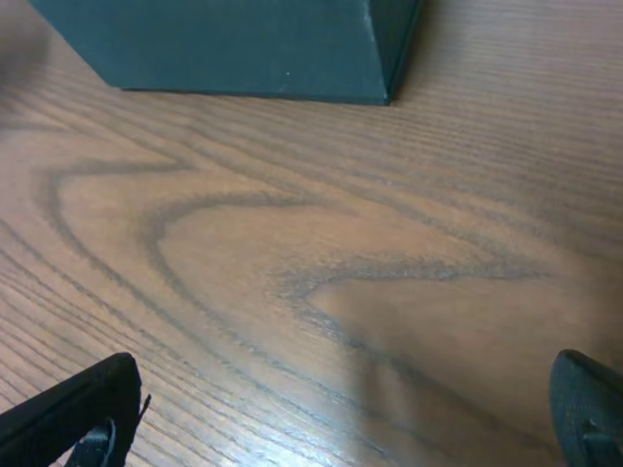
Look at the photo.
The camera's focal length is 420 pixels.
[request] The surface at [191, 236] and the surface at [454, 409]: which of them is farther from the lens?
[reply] The surface at [191, 236]
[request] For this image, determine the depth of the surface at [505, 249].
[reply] 18.0 centimetres
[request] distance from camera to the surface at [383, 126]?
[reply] 22.8 centimetres
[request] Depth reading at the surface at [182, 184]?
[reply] 25.0 centimetres
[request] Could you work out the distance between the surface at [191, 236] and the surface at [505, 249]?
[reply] 15.8 centimetres
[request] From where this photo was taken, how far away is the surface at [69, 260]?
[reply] 24.9 centimetres
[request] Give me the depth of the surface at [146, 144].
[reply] 27.4 centimetres
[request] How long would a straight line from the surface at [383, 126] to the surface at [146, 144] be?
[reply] 15.2 centimetres
